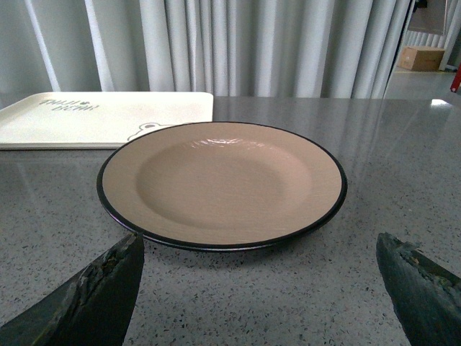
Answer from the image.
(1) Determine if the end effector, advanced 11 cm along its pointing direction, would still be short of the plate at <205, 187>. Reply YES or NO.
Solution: YES.
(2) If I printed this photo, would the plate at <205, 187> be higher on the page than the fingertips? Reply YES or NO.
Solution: YES.
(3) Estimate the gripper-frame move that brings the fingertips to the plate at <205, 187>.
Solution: Left by 4 cm, down by 9 cm, forward by 18 cm.
